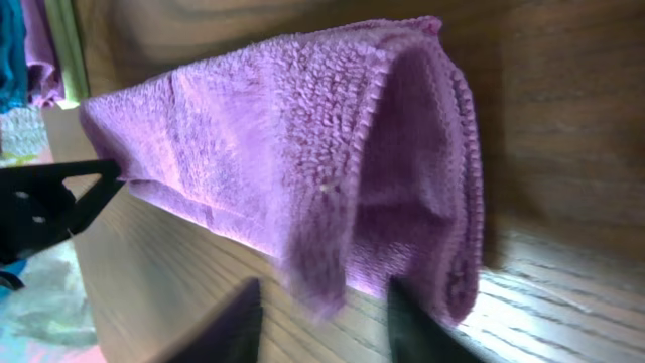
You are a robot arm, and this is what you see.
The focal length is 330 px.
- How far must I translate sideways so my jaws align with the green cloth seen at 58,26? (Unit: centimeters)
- It comes to 30 centimeters to the left.
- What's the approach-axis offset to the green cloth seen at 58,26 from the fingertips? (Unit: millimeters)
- I'd say 329 millimeters.
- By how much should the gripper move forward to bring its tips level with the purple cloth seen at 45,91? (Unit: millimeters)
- 312 millimeters along the approach axis.
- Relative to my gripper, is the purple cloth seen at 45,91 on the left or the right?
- Left.
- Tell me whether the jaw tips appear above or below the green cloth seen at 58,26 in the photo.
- In the photo, the jaw tips are below the green cloth seen at 58,26.
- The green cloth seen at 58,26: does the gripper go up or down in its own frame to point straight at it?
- It's up.
